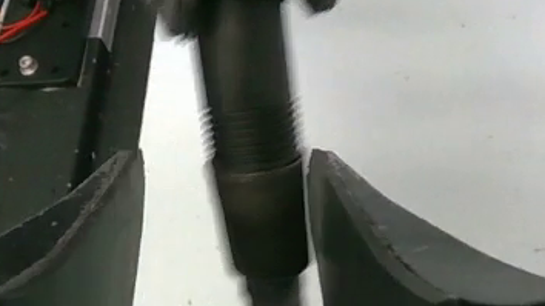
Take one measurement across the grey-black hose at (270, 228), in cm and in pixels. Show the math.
Real size ≈ 1.7 cm
Endpoints: (227, 234), (305, 224)
Size in pixels = √((305 - 227)² + (234 - 224)²) = 79 px
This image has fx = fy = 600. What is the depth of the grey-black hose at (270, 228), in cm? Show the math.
Depth = focal length × real size / size in pixels = 600 × 1.7 / 79 = 12.9 cm
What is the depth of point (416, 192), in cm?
35.0
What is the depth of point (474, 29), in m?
0.399
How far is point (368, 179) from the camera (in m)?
0.360
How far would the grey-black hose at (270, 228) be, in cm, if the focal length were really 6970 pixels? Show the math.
Depth = focal length × real size / size in pixels = 6970 × 1.7 / 79 = 150.0 cm
